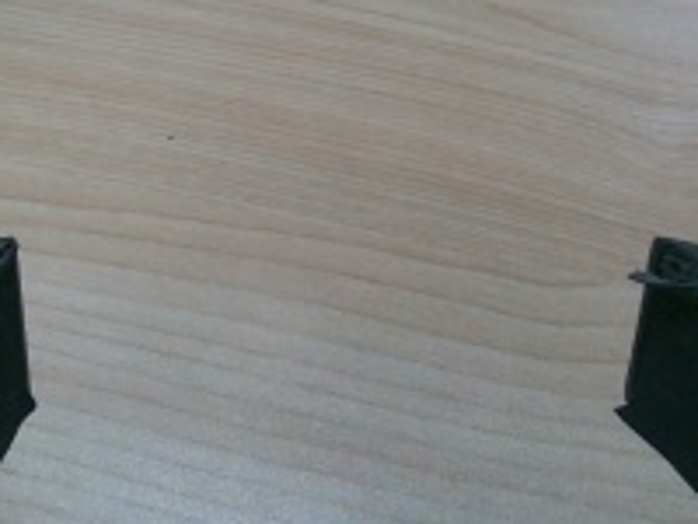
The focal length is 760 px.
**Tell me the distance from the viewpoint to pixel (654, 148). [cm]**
20.2

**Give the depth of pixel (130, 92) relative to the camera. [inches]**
8.1

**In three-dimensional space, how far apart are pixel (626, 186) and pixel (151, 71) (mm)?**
130

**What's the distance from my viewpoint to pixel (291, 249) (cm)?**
17.7

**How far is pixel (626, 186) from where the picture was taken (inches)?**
7.6

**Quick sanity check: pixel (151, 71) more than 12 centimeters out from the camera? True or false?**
true

